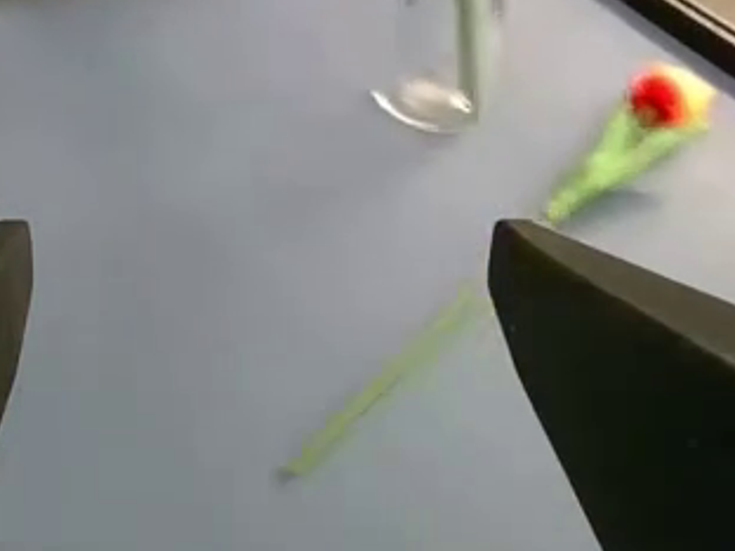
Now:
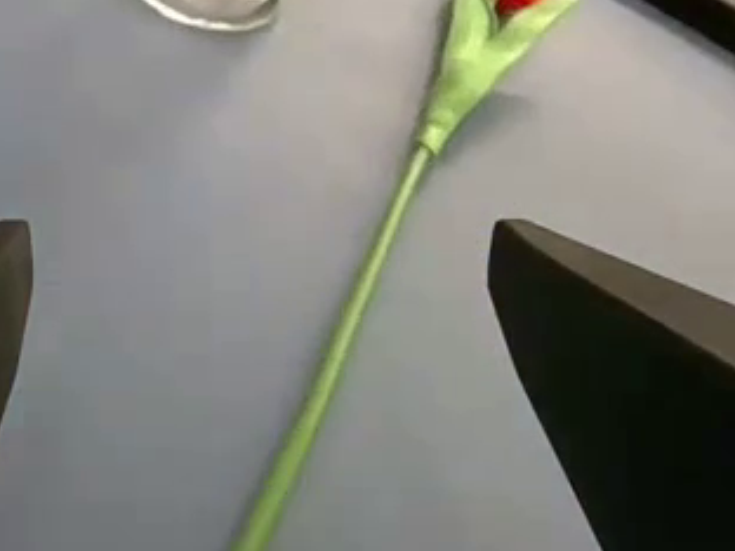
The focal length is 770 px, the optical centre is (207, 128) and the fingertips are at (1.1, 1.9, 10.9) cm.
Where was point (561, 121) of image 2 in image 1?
[681, 213]
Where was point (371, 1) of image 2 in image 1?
[550, 116]
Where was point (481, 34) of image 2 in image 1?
[619, 144]
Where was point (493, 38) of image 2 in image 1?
[631, 148]
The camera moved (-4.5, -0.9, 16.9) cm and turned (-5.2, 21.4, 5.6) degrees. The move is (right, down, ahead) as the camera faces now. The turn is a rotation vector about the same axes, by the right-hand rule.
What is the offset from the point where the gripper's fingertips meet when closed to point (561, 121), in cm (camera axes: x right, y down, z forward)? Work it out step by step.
Match in image 1: (681, 213)
Lens distortion: small
With the camera's turn undone = (681, 213) rotated by (5.2, -21.4, -5.6) degrees = (347, 108)
Shift in x = 347 - 561 = -214 px
Pixels from centre = 347 - 207 = 140 px
Depth = (focal length × move right - pixels from centre × move ahead) / shift = (770 × (-4.5) - 140 × 16.9) / (-214) = (-3465 - 2366) / (-214) = -5831 / (-214) = 27.2 cm
Right of the camera = (x - centre x) × depth / focal length = (561 - 207) × 27.2 / 770 = 12.5 cm
Down from the camera = (y - centre y) × depth / focal length = (121 - 128) × 27.2 / 770 = -0.2 cm
From the fingertips = (right, down, depth) - fingertips = (12.5, -0.2, 27.2) - (1.1, 1.9, 10.9) = (11.4, -2.1, 16.3) cm
Would closing now pinch that exact spot? no
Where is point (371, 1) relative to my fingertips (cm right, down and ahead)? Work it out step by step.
Match in image 1: (550, 116)
Lens distortion: small
With the camera's turn undone = (550, 116) rotated by (5.2, -21.4, -5.6) degrees = (238, 32)
Shift in x = 238 - 371 = -133 px
Pixels from centre = 238 - 207 = 31 px
Depth = (focal length × move right - pixels from centre × move ahead) / shift = (770 × (-4.5) - 31 × 16.9) / (-133) = (-3465 - 523.9) / (-133) = -3988.9 / (-133) = 30.0 cm
Right of the camera = (x - centre x) × depth / focal length = (371 - 207) × 30.0 / 770 = 6.4 cm
Down from the camera = (y - centre y) × depth / focal length = (1 - 128) × 30.0 / 770 = -4.9 cm
From the fingertips = (right, down, depth) - fingertips = (6.4, -4.9, 30.0) - (1.1, 1.9, 10.9) = (5.3, -6.8, 19.1) cm
Would closing now pinch that exact spot? no
